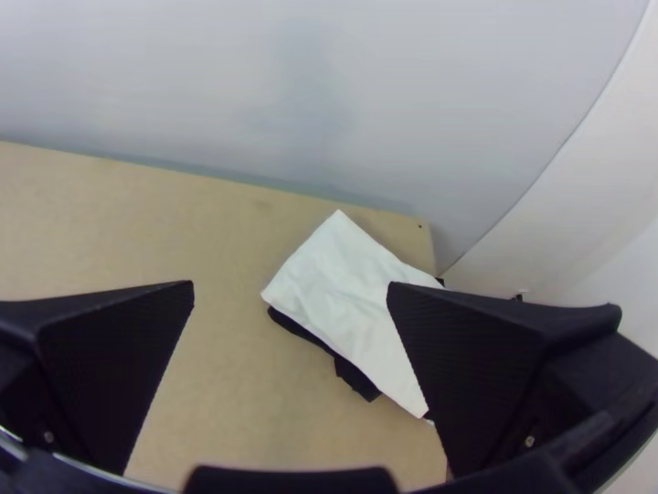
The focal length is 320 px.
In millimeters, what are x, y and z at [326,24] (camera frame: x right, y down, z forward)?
(5, -300, 349)

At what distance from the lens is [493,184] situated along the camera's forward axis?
0.637 meters

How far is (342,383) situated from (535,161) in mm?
601

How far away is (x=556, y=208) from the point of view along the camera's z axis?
71.5 centimetres

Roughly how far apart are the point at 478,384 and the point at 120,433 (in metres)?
0.087

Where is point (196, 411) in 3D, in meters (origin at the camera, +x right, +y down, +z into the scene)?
(-0.154, 0.208, 0.325)

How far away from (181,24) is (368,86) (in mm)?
300

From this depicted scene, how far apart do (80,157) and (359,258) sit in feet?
1.775

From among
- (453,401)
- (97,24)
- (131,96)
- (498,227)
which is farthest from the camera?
(498,227)

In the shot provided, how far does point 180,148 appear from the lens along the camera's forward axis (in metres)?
0.522

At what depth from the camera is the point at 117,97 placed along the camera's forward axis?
1.338 feet

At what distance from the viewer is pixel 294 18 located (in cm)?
33.9

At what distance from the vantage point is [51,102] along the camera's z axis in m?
0.378

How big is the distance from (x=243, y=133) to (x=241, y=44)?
17.0 centimetres

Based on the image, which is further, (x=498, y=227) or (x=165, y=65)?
(x=498, y=227)

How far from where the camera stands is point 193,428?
0.312 metres

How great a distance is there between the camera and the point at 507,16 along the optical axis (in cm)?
31.8

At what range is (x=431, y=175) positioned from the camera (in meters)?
0.613

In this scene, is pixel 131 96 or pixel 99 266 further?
pixel 131 96

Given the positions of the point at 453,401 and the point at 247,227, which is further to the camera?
the point at 247,227

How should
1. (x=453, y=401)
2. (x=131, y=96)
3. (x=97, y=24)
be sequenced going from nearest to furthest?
(x=453, y=401), (x=97, y=24), (x=131, y=96)

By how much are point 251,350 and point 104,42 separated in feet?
1.698

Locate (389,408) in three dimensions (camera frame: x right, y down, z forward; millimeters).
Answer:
(90, 228, 395)
